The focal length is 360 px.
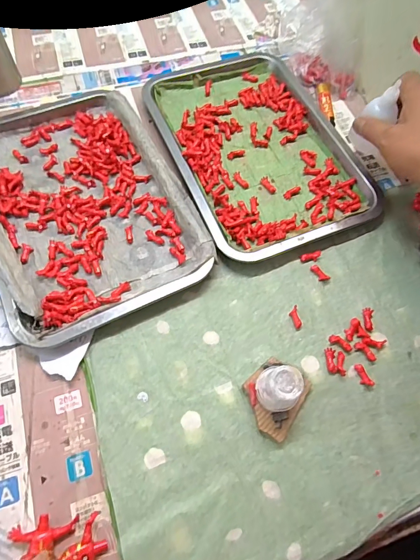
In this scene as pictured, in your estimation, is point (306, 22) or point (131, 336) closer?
point (131, 336)

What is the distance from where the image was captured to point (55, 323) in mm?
348

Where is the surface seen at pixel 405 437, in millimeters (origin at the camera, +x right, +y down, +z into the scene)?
(177, 143, 323)

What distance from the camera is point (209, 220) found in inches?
15.47

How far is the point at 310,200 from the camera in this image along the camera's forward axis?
42.8cm

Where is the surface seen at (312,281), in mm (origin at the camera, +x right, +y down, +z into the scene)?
(111, 2, 387)

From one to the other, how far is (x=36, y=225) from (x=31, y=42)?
0.339 metres

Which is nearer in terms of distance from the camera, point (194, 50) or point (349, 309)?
point (349, 309)

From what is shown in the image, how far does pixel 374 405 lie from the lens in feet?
1.097

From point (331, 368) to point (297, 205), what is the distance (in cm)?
19.4

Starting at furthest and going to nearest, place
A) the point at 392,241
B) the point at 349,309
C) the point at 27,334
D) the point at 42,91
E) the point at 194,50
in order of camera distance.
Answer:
the point at 194,50, the point at 42,91, the point at 392,241, the point at 349,309, the point at 27,334

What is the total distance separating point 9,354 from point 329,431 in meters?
0.308

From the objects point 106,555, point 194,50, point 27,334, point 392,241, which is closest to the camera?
point 106,555

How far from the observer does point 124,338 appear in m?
0.352

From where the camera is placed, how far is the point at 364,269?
0.397 metres

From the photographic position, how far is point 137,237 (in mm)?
399

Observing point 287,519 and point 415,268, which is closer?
point 287,519

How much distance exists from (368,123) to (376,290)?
7.07 inches

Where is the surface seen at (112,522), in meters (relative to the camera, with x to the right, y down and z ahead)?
(-0.078, 0.195, 0.287)

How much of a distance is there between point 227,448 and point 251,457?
0.022m

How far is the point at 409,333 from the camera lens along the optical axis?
1.200 feet

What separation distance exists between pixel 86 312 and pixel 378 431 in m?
0.297

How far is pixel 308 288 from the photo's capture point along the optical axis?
1.261 ft
